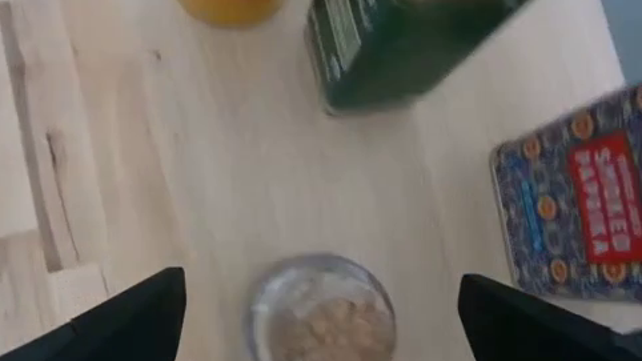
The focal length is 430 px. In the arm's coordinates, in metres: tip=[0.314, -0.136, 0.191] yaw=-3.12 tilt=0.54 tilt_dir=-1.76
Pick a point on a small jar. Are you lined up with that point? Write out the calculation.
Small jar: pixel (321, 332)
Spot straight below the gripper: (326, 290)
Gap right in the picture ~ -0.003 m
Gap up in the picture ~ -0.009 m
Picture right, in the arm's axes = (cos(yaw), sin(yaw)) = (cos(-3.12), sin(-3.12)) = (-1.000, -0.022)
Picture up, in the arm's axes = (-sin(yaw), cos(yaw)) = (0.022, -1.000)
Move = gap right * picture right + gap up * picture up = -0.003 * (-1.000, -0.022) + (-0.009) * (0.022, -1.000) = (0.003, 0.009) m
Goal = tip + move = (0.314, -0.136) + (0.003, 0.009) = (0.317, -0.127) m
Length of the move = sqrt(0.003**2 + 0.009**2) = 0.009 m
Lined up (within 0.02 m)? 0.009 < 0.02, so yes
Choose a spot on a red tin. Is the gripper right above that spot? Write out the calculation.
Red tin: pixel (609, 193)
Spot straight below the gripper: (326, 290)
Gap right in the picture ~ 0.086 m
Gap up in the picture ~ 0.028 m
Picture right, in the arm's axes = (cos(yaw), sin(yaw)) = (cos(-3.12), sin(-3.12)) = (-1.000, -0.022)
Picture up, in the arm's axes = (-sin(yaw), cos(yaw)) = (0.022, -1.000)
Move = gap right * picture right + gap up * picture up = 0.086 * (-1.000, -0.022) + 0.028 * (0.022, -1.000) = (-0.085, -0.030) m
Goal = tip + move = (0.314, -0.136) + (-0.085, -0.030) = (0.229, -0.166) m
Length of the move = sqrt((-0.085)**2 + (-0.030)**2) = 0.090 m
Lined up (within 0.02 m)? 0.090 >= 0.02, so no
